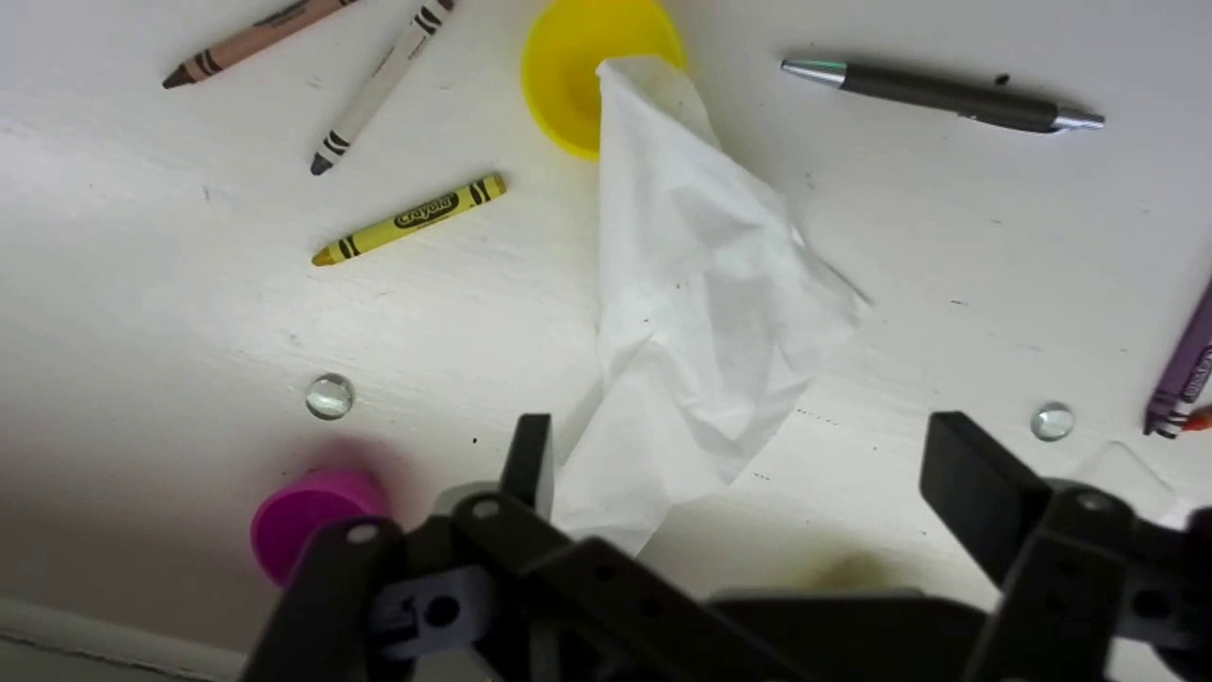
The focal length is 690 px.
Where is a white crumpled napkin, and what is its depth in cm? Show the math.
Pixel: (701, 313)
Edge pixels: (599, 301), (855, 328)
Size in pixels = √((855 − 599)² + (328 − 301)²) = 257 px
Actual size ≈ 11.9 cm
Distance from the camera = focal length × actual size ÷ size in pixels = 690 × 11.9 ÷ 257 = 31.9 cm
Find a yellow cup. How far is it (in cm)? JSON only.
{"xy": [568, 77], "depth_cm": 27.5}
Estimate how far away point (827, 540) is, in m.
0.357
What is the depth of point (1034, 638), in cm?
7.7
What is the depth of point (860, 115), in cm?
29.1
